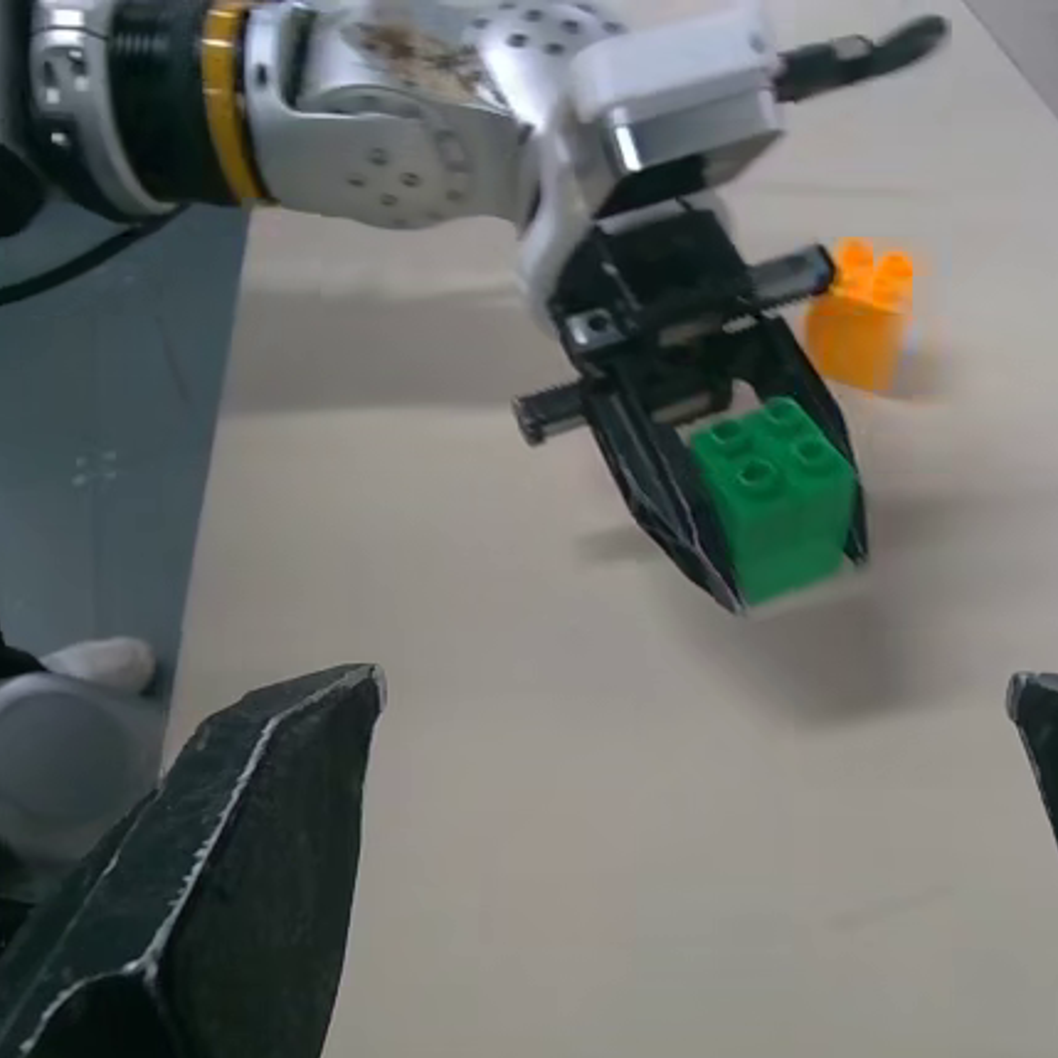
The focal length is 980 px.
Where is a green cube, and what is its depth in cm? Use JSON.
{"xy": [780, 482], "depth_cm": 24.7}
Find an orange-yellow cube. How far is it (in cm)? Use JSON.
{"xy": [859, 319], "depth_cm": 32.9}
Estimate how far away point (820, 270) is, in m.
0.28
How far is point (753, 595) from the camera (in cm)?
26.1
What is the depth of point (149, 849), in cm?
6.4
